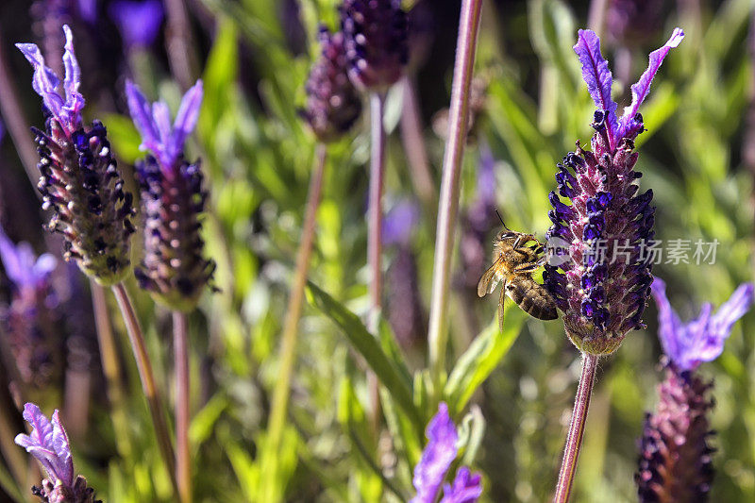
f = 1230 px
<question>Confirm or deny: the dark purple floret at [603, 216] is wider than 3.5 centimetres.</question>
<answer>Nope.</answer>
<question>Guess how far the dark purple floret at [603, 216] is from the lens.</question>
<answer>17 centimetres.</answer>
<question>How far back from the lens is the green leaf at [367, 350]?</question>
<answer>20 centimetres.</answer>
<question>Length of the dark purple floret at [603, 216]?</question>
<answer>4 centimetres.</answer>
